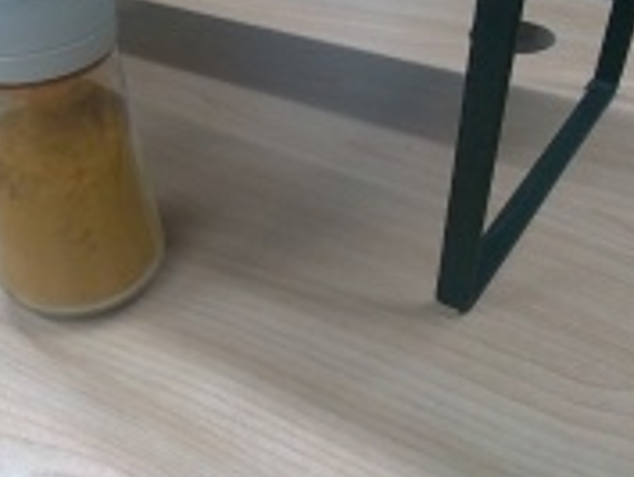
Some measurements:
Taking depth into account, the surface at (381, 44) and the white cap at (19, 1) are 0.359 m apart.
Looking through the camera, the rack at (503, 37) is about 0.267 m away.
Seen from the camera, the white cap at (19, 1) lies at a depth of 0.246 m.
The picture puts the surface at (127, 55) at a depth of 0.563 m.
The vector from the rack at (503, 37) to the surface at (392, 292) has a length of 0.130 m.
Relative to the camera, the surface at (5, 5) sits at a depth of 0.245 m.
